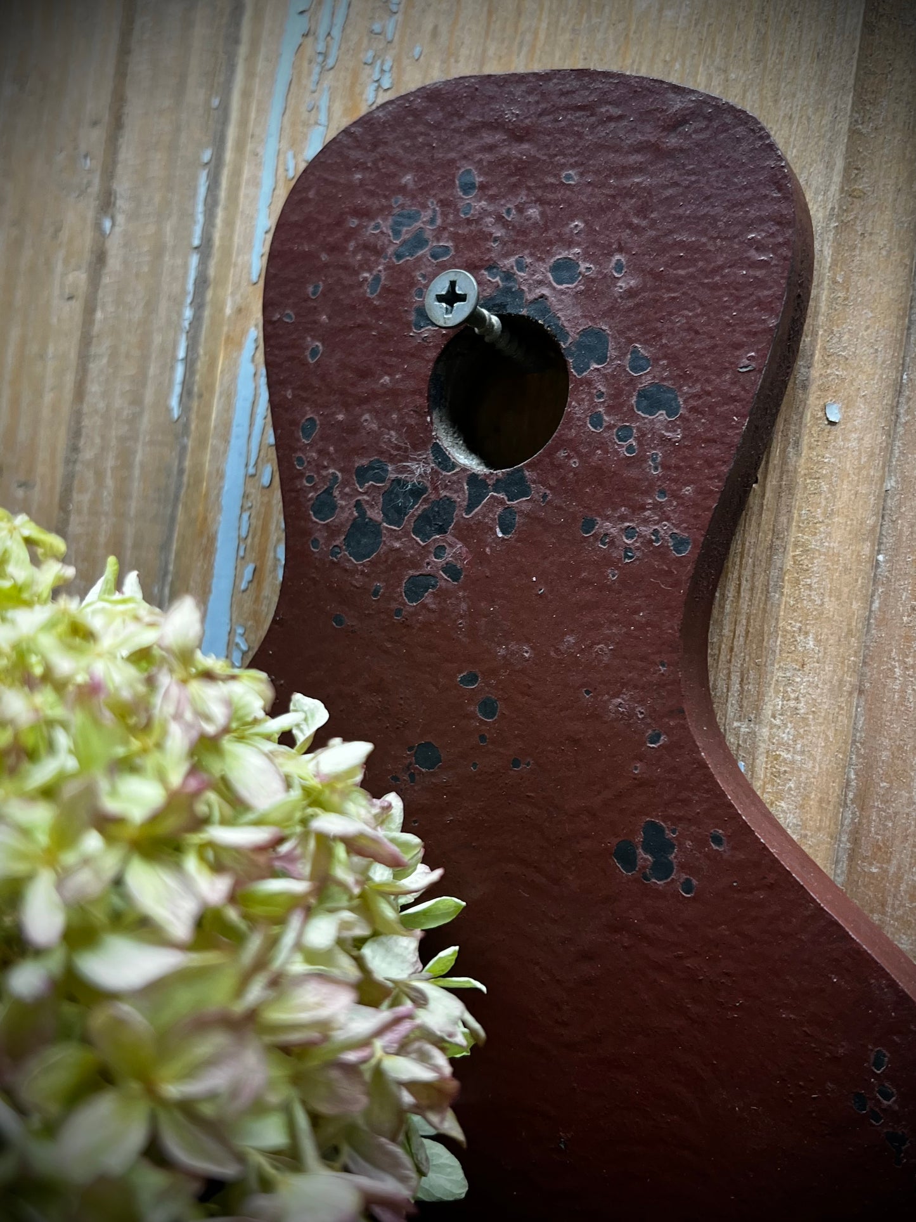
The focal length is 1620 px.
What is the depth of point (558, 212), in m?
0.246
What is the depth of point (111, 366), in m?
0.311
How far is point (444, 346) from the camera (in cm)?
25.3
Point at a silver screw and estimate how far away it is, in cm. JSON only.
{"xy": [466, 309], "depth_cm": 24.2}
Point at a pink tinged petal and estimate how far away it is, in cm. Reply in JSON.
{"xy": [126, 963], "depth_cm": 16.9}
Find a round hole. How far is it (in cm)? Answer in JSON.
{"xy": [499, 396], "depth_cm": 27.0}
